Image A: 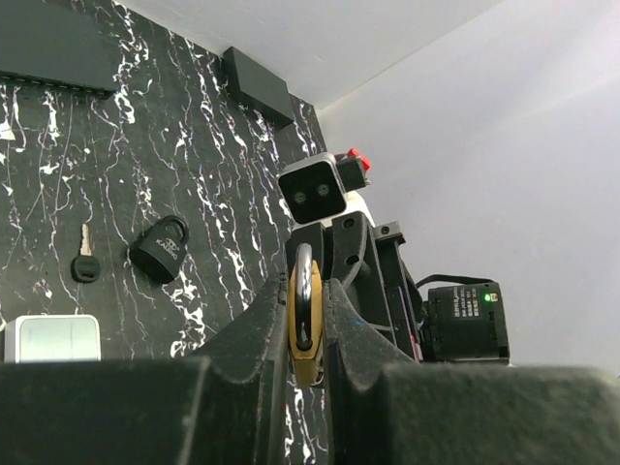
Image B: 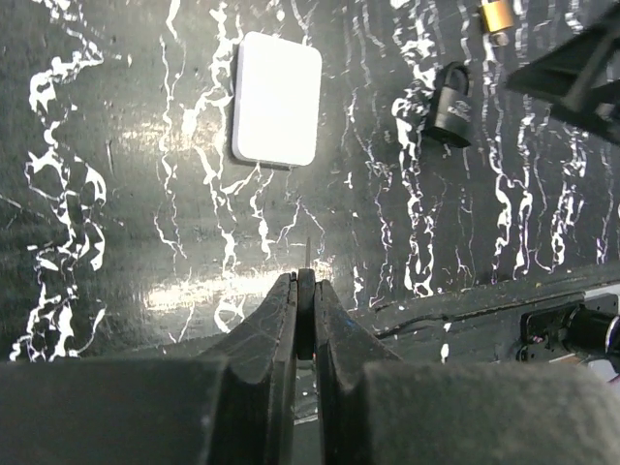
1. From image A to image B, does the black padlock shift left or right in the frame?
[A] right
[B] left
A
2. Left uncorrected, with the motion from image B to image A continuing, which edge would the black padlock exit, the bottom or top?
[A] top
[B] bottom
B
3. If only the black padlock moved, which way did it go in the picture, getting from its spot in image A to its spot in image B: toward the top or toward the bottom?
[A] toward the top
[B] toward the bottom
A
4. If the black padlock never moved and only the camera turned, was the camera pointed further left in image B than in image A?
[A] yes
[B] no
A
